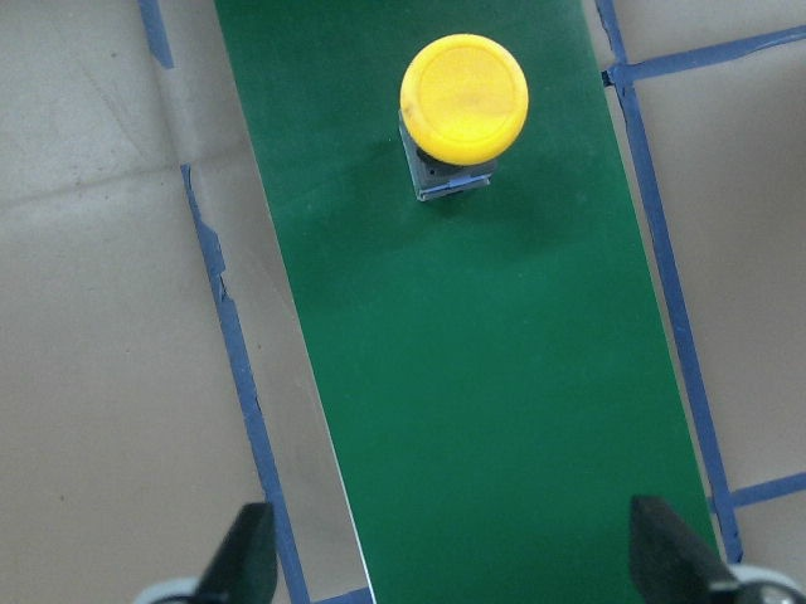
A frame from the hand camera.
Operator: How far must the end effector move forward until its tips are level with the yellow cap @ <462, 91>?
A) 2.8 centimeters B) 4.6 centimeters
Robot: B
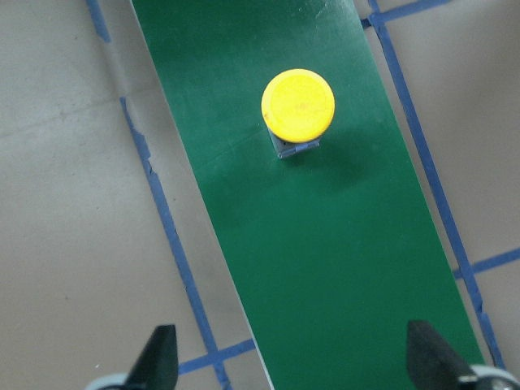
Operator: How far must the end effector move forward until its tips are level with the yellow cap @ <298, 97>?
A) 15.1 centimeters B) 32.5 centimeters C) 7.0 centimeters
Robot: C
